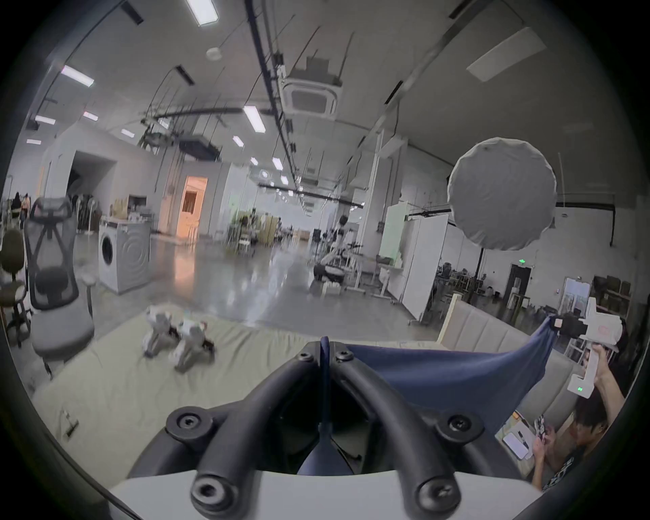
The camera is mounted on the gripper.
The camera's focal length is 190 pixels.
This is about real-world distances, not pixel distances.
Operator: I want to know how far the point at (347, 209) is from the point at (179, 283).
Robot: approx. 20.9 feet
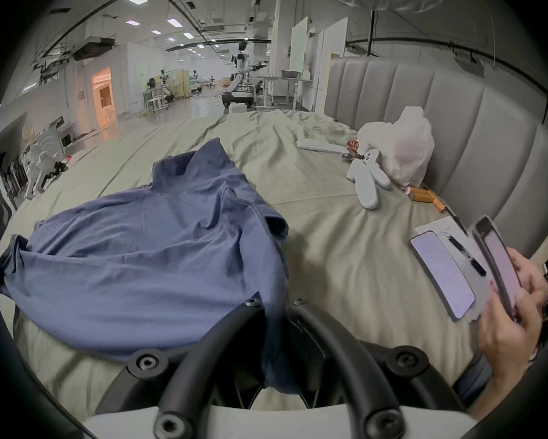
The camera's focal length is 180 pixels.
Operator: I want to know how far the point at (272, 83) is from the point at (311, 183).
Robot: approx. 15.9 feet
